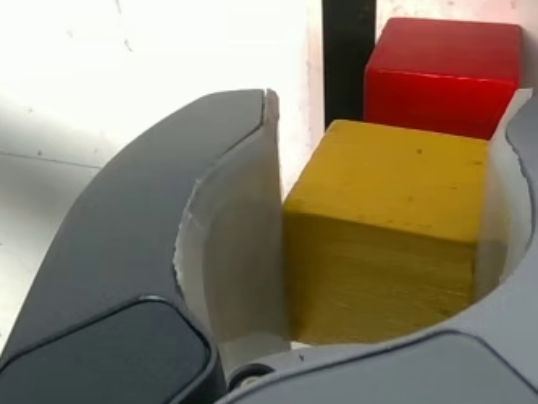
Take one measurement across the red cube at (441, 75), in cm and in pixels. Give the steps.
Actual size ~ 3.9 cm
Endpoints: (367, 69), (517, 83)
Size in pixels = sqrt((517 - 367)**2 + (83 - 69)**2) = 151 px
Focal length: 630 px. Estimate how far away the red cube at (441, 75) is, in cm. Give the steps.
Depth = focal length * actual size / size in pixels = 630 * 3.9 / 151 = 16.3 cm
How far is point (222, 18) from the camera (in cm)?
22.3
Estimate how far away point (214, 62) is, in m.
0.23
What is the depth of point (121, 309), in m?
0.07
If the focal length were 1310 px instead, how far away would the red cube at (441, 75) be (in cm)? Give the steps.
Depth = focal length * actual size / size in pixels = 1310 * 3.9 / 151 = 33.8 cm
